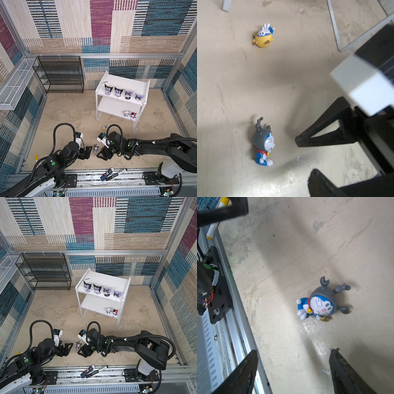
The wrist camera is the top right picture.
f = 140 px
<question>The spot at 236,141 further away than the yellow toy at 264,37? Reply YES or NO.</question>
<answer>NO.</answer>
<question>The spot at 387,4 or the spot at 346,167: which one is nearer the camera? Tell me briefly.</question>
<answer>Closer: the spot at 346,167</answer>
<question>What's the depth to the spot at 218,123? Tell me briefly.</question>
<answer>Approximately 16.7 cm.</answer>
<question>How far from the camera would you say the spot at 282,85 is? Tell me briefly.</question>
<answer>The spot at 282,85 sits about 25.4 cm away.</answer>
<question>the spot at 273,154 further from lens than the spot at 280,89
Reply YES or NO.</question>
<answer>NO.</answer>
